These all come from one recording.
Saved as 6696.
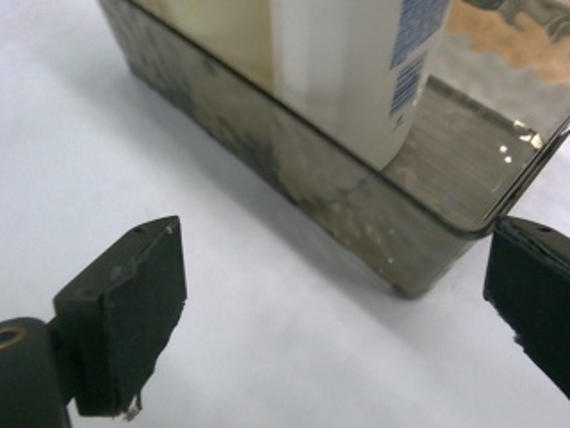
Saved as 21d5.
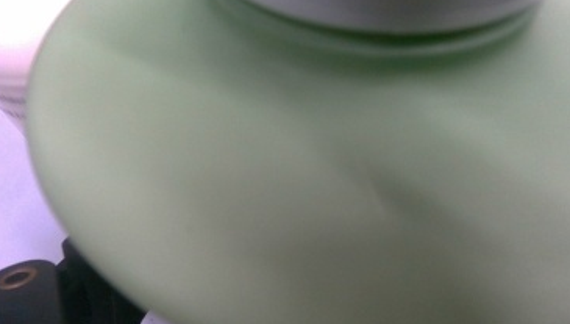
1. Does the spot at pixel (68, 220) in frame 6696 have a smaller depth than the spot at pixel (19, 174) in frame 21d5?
Yes
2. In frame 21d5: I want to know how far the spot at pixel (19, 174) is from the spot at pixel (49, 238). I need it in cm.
Approx. 7 centimeters
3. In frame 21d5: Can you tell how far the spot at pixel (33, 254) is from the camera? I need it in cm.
Approx. 23 centimeters
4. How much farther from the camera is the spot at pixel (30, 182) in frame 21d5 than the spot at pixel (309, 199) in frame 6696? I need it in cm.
7 centimeters
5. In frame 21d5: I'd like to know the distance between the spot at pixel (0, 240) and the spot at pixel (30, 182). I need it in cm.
Approx. 5 centimeters
